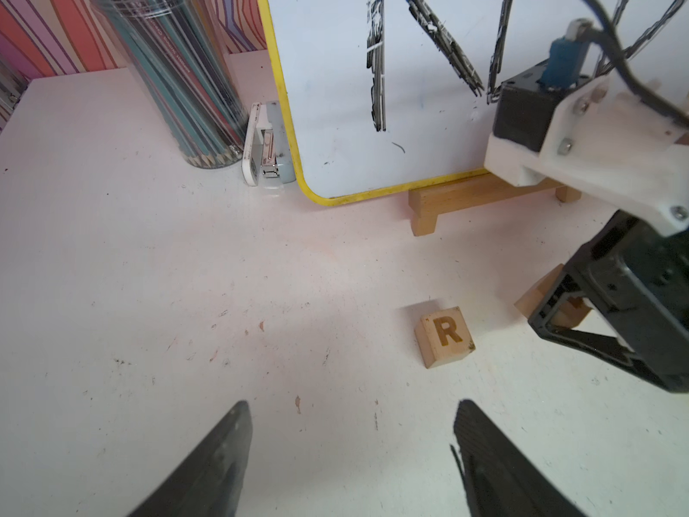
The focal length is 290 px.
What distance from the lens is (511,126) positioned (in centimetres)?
15.3

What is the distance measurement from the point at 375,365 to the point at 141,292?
20.3 cm

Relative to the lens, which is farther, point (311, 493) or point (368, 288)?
point (368, 288)

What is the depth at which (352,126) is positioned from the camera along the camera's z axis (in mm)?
198

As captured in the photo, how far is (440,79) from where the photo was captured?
0.19 meters

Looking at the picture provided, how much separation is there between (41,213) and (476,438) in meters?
0.41

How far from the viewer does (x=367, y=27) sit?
0.17 metres

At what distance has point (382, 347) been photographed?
8.70 inches

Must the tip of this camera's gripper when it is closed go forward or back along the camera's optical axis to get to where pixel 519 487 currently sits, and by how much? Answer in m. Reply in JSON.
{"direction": "back", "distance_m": 0.034}

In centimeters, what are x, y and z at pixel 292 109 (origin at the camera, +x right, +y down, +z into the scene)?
(-3.3, -9.0, 18.5)

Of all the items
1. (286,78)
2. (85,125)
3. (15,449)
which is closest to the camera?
(286,78)

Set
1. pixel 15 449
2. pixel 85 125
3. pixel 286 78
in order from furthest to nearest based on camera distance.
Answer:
pixel 85 125
pixel 15 449
pixel 286 78

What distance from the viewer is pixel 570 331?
0.17 metres

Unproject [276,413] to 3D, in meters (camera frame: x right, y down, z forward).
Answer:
(-0.047, 0.100, 0.203)

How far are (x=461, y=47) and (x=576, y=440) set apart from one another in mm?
254

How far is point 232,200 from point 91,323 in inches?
5.88

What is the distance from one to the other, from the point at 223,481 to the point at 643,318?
0.517 feet

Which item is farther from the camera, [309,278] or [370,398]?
[309,278]

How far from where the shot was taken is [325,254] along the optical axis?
26.1 cm

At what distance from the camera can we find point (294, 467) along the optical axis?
188mm

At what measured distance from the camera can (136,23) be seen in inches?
8.18

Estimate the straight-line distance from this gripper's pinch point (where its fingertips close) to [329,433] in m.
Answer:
0.12

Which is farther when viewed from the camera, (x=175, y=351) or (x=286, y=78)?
(x=175, y=351)

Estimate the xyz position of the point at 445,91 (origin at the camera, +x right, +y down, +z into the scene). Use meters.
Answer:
(0.071, -0.109, 0.198)

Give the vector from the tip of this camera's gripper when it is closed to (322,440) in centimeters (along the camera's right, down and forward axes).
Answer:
(-1.7, 6.4, 9.8)

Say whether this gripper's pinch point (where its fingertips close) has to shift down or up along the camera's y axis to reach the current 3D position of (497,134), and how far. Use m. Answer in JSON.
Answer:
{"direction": "up", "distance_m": 0.116}

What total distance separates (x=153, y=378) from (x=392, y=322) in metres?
0.18
